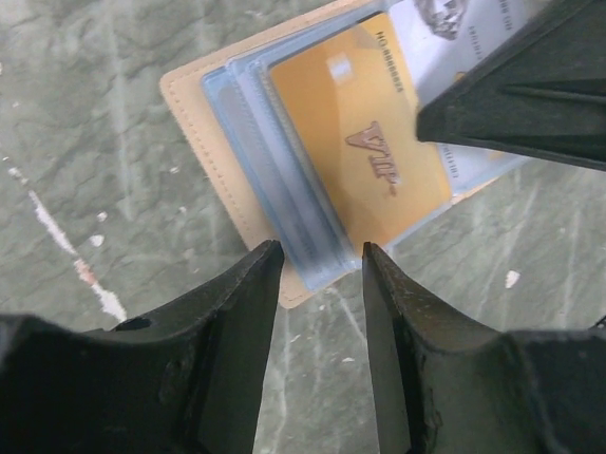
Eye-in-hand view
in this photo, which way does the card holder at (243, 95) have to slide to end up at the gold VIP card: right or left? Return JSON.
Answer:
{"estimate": "right"}
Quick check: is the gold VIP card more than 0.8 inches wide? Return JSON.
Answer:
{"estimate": true}
